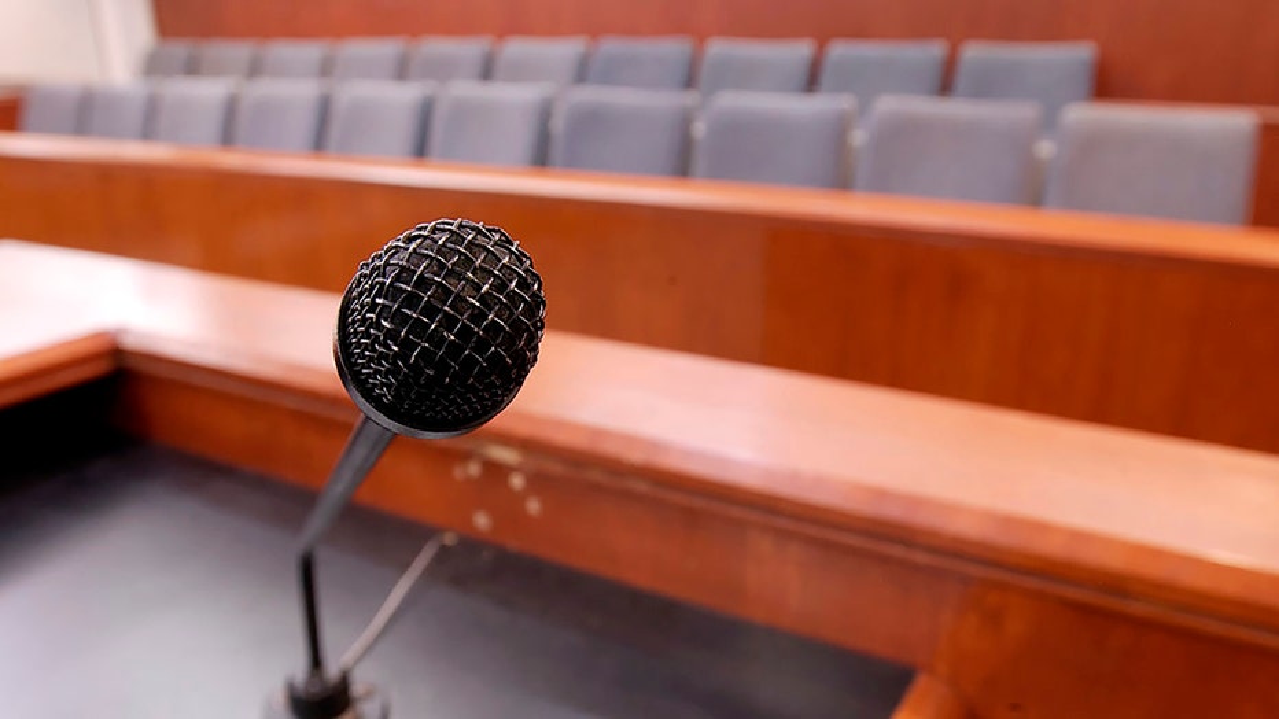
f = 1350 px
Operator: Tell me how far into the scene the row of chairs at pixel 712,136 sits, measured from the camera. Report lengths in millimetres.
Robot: Approximately 3752 millimetres.
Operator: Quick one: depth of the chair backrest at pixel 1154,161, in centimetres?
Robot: Approximately 325.2 centimetres.
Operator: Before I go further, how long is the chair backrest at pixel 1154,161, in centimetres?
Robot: Approximately 48.7 centimetres.
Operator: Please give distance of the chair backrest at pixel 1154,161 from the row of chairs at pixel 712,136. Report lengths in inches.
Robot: Approximately 45.6 inches.
